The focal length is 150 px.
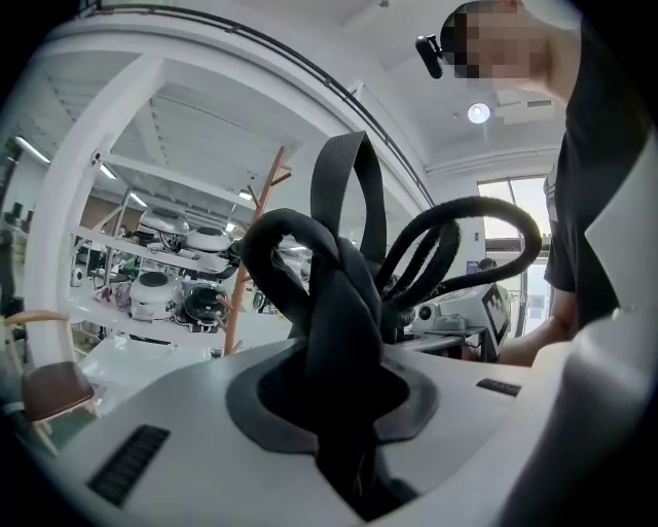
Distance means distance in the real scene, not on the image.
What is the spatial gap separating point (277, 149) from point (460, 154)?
211.31 inches

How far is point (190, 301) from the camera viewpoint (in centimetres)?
84.7

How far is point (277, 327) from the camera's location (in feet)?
4.38

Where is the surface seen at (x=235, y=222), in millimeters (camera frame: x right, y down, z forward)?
(-933, -396, 1380)

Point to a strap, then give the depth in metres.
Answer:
(350, 309), 0.081 metres

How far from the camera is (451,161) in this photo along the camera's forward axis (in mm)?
3583

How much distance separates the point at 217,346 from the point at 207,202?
3.302ft

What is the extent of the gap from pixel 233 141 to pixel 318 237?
8.082 feet

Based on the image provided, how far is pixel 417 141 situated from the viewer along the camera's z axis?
350.8 cm

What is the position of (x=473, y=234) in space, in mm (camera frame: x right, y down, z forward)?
(3883, -781, 3333)

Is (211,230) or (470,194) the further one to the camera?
(470,194)

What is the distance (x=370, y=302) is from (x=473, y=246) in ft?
16.32

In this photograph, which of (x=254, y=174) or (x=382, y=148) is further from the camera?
(x=254, y=174)

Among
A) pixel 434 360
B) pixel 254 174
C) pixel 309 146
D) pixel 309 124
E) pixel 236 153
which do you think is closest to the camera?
pixel 434 360

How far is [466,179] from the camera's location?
361.0 centimetres

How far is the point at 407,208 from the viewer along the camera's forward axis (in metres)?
2.25

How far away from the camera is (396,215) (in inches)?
97.58

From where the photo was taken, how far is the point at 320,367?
2.99 inches
